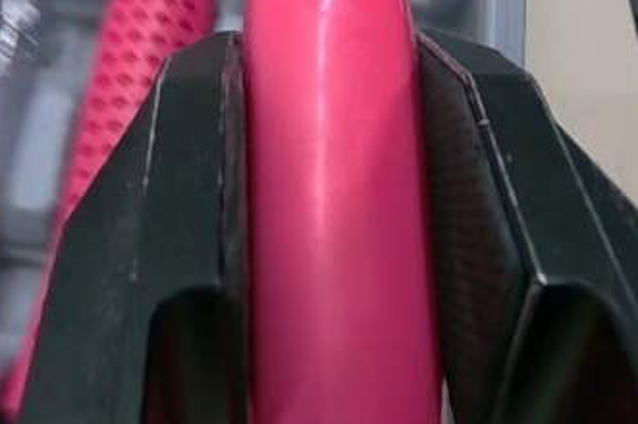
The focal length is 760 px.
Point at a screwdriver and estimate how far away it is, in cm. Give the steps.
Pixel: (326, 141)
Edges: (246, 82), (417, 79)
Apparent span = sqrt((417 - 246)^2 + (82 - 79)^2) = 171 px
Real span ≈ 1.9 cm
Distance from the camera = focal length * real span / apparent span = 760 * 1.9 / 171 = 8.4 cm
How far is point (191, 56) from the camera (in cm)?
8.5
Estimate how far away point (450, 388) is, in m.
0.07
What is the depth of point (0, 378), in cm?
12.5
